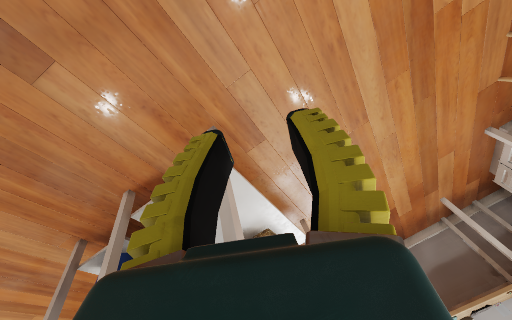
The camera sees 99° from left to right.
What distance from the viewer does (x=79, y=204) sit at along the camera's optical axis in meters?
1.189

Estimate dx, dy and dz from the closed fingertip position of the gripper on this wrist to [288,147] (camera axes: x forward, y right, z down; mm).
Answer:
(1170, 193, -64)

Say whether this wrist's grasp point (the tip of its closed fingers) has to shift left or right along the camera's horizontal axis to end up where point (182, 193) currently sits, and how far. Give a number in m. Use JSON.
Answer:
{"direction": "left", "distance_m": 0.033}

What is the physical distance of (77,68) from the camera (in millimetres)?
822

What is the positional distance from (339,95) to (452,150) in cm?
128.6

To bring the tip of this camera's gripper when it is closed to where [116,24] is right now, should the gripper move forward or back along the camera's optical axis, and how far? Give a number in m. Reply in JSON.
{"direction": "forward", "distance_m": 0.633}

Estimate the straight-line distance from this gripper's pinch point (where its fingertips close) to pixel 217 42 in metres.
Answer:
0.890

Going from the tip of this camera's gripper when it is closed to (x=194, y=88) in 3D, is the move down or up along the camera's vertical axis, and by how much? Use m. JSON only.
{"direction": "up", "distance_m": 0.306}

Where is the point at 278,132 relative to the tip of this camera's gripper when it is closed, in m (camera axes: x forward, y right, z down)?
(1.086, 0.124, -0.143)

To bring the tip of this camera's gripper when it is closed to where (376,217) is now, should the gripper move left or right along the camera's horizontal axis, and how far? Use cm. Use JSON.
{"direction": "right", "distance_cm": 3.4}

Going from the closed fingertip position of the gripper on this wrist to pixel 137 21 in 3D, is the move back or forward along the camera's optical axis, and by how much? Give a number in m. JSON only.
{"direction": "forward", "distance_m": 0.643}

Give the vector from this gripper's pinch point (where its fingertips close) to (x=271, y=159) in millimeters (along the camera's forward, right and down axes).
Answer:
(1194, 93, 7)

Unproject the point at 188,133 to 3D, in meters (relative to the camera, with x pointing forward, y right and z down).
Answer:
(1.094, -0.337, -0.132)

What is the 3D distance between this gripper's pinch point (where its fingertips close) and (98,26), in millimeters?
949

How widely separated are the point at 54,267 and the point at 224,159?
196.9 centimetres

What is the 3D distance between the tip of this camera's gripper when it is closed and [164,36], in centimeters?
89.6

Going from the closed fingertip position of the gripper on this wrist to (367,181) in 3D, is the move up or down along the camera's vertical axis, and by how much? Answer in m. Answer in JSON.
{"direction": "down", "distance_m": 0.018}

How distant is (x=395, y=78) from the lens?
3.941 ft

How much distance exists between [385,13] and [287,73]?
498 millimetres

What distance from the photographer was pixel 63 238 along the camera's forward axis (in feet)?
4.285
